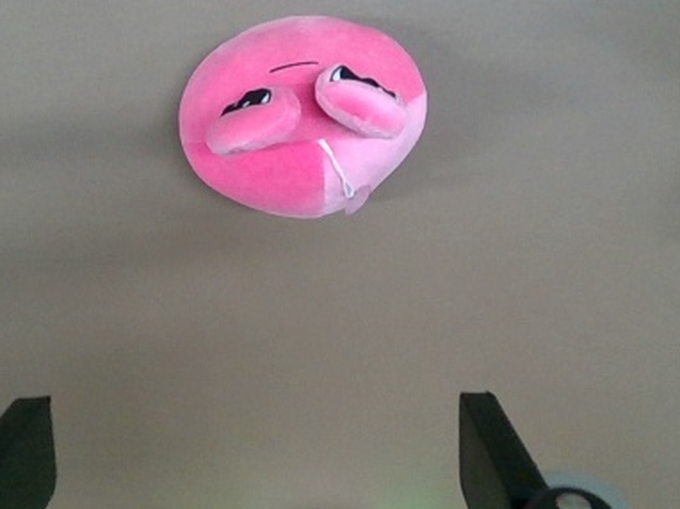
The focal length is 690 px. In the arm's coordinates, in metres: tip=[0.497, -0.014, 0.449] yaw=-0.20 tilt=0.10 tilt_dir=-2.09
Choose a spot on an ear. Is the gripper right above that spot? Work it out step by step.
Ear: pixel (264, 118)
Spot straight below the gripper: (295, 149)
Gap right in the image ~ -0.017 m
Gap up in the image ~ 0.028 m
Image right, in the arm's axes = (cos(yaw), sin(yaw)) = (cos(-0.20), sin(-0.20)) = (0.980, -0.199)
Image up, in the arm's axes = (-sin(yaw), cos(yaw)) = (0.199, 0.980)
Move = gap right * image right + gap up * image up = -0.017 * (0.980, -0.199) + 0.028 * (0.199, 0.980) = (-0.011, 0.031) m
Goal = tip + move = (0.497, -0.014) + (-0.011, 0.031) = (0.486, 0.017) m
Length of the move = sqrt((-0.011)**2 + 0.031**2) = 0.033 m
Lined up (within 0.02 m)? 0.033 >= 0.02, so no
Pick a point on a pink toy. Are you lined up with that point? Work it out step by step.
Pink toy: pixel (303, 109)
Spot straight below the gripper: (295, 149)
Gap right in the image ~ 0.006 m
Gap up in the image ~ 0.028 m
Image right, in the arm's axes = (cos(yaw), sin(yaw)) = (cos(-0.20), sin(-0.20)) = (0.980, -0.199)
Image up, in the arm's axes = (-sin(yaw), cos(yaw)) = (0.199, 0.980)
Move = gap right * image right + gap up * image up = 0.006 * (0.980, -0.199) + 0.028 * (0.199, 0.980) = (0.011, 0.026) m
Goal = tip + move = (0.497, -0.014) + (0.011, 0.026) = (0.508, 0.012) m
Length of the move = sqrt(0.011**2 + 0.026**2) = 0.028 m
Lined up (within 0.02 m)? 0.028 >= 0.02, so no
